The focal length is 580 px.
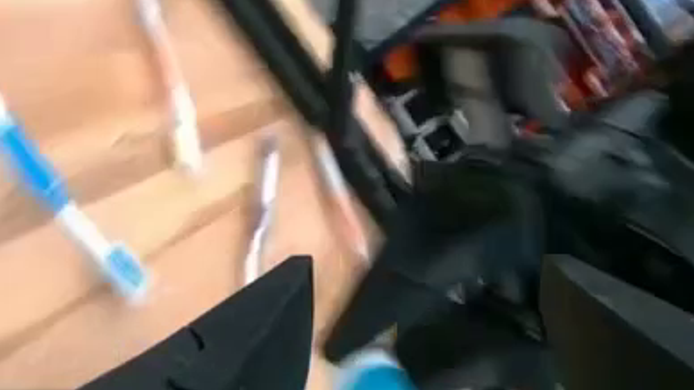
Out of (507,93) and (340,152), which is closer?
(507,93)

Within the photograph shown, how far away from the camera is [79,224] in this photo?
32.7cm

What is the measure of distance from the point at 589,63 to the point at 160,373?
2146mm

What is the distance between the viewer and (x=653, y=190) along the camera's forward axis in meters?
0.21

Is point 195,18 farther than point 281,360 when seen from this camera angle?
Yes

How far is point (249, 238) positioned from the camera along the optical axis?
427 mm

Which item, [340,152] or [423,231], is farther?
[340,152]

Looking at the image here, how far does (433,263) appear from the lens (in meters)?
0.19

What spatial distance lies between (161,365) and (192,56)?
45.7 cm

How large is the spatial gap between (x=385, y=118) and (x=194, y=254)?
1.242ft

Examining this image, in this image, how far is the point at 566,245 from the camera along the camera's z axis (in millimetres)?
203

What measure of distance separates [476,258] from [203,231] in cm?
25.4

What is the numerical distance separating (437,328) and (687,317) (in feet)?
0.50

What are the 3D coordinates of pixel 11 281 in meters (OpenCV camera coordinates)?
(-0.161, 0.042, 0.285)

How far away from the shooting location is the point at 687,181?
0.694 feet

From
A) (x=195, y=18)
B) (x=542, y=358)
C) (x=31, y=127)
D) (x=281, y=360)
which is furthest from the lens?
(x=195, y=18)

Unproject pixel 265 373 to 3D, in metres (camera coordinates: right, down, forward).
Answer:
(-0.010, 0.023, 0.076)

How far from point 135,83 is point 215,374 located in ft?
1.30

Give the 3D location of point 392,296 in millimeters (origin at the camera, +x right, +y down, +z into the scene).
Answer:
(15, 32, 184)

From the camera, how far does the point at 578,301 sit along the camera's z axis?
0.291ft

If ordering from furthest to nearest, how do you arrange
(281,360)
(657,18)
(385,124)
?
(657,18) → (385,124) → (281,360)

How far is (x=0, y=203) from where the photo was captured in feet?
0.98

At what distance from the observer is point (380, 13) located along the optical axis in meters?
2.70
